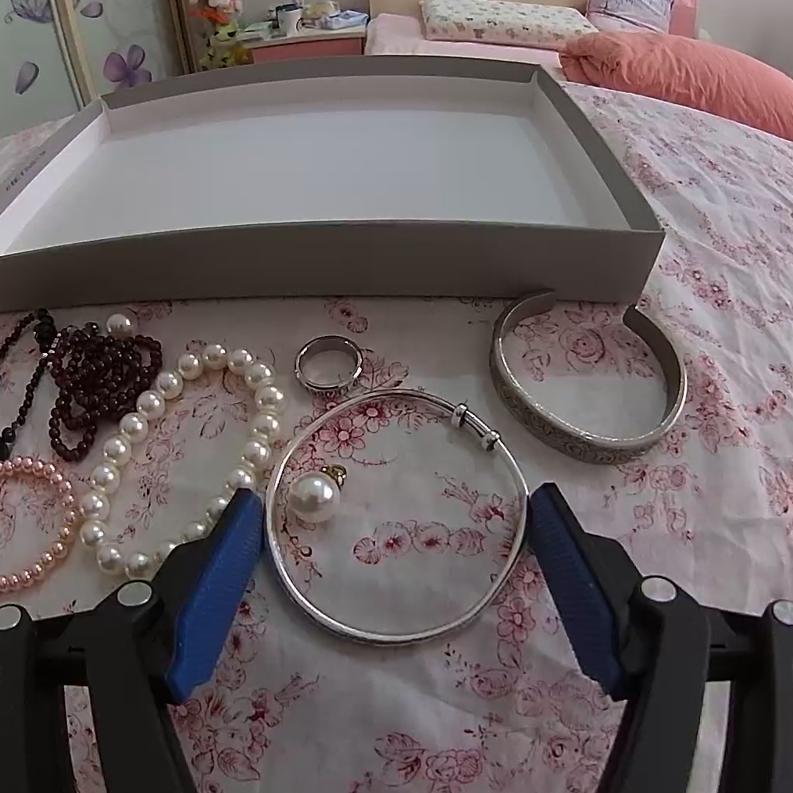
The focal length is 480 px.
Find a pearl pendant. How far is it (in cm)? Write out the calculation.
Pixel: (313, 499)
Edge pixels: (308, 523), (320, 470)
Size in the image = sqrt((320 - 308)^2 + (523 - 470)^2) = 54 px
True size: about 1.4 cm
Distance = focal length * true size / size in the image = 480 * 1.4 / 54 = 12.4 cm
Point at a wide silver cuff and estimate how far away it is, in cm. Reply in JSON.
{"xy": [578, 443], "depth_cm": 12.8}
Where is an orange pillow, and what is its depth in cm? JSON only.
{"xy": [678, 69], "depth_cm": 80.4}
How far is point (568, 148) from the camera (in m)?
0.23
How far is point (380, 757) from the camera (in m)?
0.08
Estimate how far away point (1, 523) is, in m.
0.11
